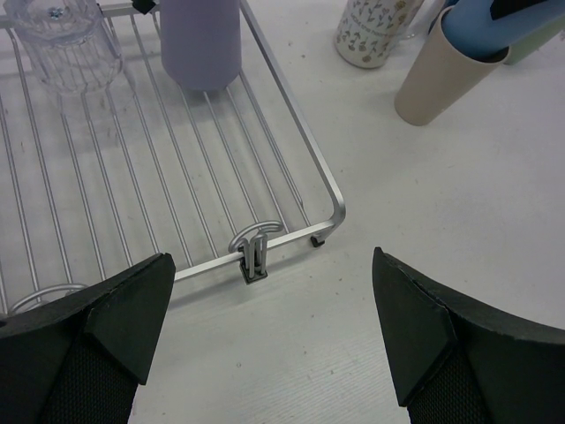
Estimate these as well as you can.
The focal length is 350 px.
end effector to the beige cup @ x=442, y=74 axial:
29.6 centimeters
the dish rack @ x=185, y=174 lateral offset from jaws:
10.3 centimeters to the left
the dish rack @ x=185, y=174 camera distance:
37.8 centimeters
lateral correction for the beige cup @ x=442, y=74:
Right
